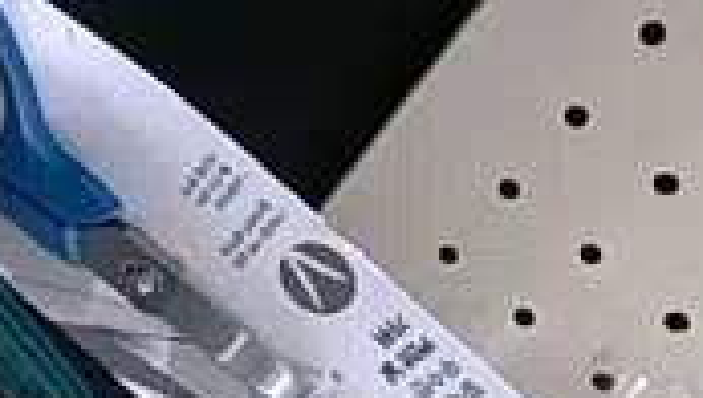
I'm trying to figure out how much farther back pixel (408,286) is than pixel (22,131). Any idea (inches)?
4.4 inches.
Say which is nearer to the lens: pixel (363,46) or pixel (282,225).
Pixel (282,225).
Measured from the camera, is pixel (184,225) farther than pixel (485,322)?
No.
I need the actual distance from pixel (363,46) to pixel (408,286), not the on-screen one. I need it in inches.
3.1 inches.
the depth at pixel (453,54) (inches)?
10.3 inches.
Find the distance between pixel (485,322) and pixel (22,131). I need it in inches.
6.4 inches.
